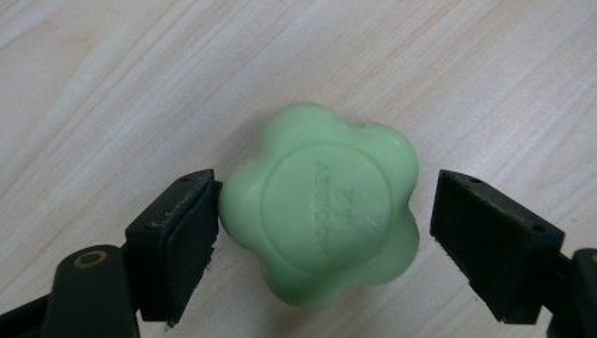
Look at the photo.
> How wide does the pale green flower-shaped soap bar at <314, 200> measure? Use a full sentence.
For the pale green flower-shaped soap bar at <314, 200>, the width is 56 millimeters.
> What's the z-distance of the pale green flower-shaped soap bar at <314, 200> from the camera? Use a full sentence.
The distance between the camera and the pale green flower-shaped soap bar at <314, 200> comes out to 90 millimeters.
